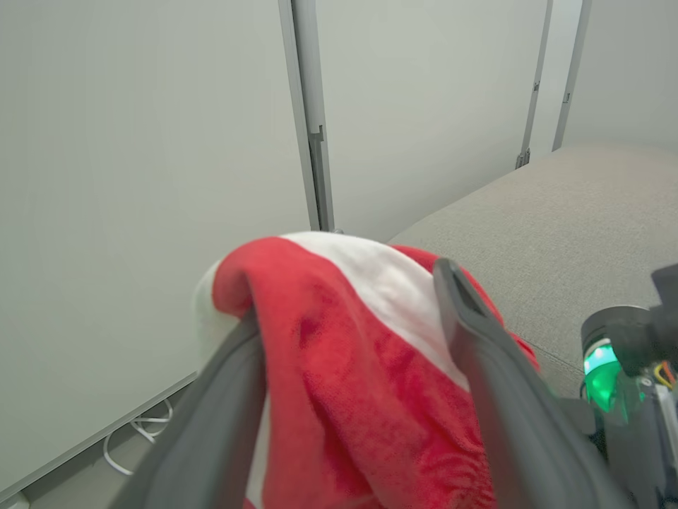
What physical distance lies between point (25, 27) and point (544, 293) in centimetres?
71.8

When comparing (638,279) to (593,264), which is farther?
(593,264)

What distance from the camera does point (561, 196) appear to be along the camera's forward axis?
0.63m

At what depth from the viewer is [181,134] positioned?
574 millimetres

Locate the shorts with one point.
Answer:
(350, 367)

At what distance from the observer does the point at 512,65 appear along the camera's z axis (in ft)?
3.59

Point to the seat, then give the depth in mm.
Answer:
(597, 211), 566 mm

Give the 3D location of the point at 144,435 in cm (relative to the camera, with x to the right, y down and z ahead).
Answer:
(-38.2, 35.6, 72.0)

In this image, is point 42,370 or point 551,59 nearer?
point 42,370

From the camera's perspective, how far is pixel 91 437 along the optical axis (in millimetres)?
659

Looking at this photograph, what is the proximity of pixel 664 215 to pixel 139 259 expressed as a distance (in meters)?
0.90

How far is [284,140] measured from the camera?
69.6 cm

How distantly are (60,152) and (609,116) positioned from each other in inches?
57.84

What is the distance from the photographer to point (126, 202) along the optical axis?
561 millimetres

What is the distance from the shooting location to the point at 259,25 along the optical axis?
22.97 inches

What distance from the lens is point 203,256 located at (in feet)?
2.21

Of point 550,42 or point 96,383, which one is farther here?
point 550,42

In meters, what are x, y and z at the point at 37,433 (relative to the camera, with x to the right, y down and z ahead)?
(-0.489, 0.291, 0.594)

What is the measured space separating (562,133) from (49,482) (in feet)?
5.76
